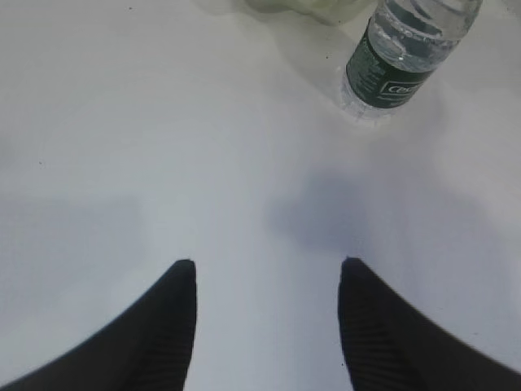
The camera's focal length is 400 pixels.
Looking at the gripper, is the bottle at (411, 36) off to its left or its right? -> Right.
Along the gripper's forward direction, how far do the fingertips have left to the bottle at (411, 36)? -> 17.2 centimetres.
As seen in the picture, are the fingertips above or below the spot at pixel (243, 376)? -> Above.
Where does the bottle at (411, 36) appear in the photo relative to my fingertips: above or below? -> Above.
